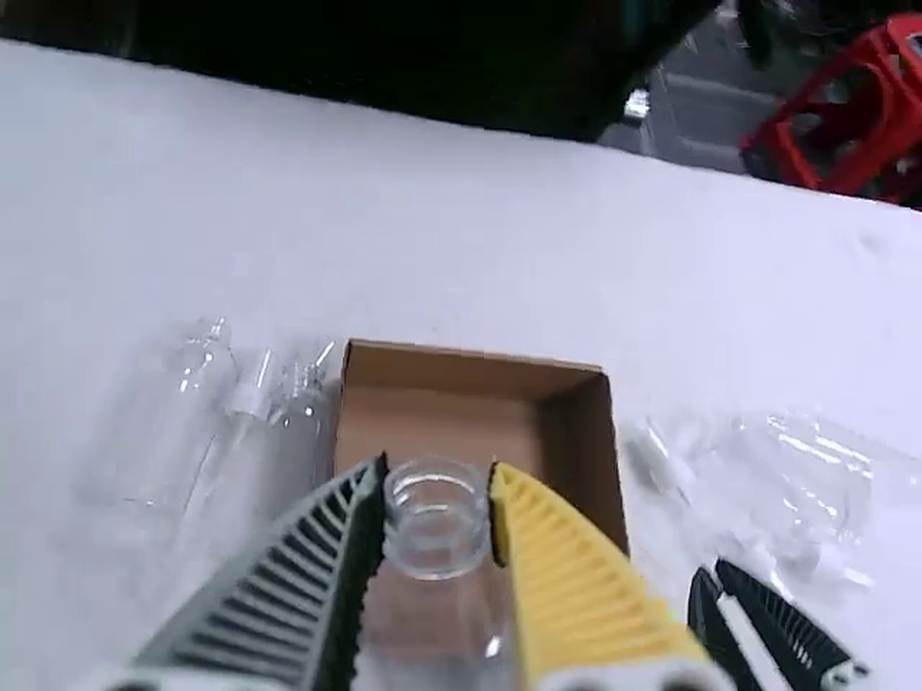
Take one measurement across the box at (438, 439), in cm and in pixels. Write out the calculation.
Physical size ≈ 16.2 cm
Endpoints: (337, 427), (615, 460)
Size in pixels = √((615 − 337)² + (460 − 427)²) = 280 px
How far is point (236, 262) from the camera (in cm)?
42.0
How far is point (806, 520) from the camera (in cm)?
44.2
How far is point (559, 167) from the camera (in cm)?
54.4
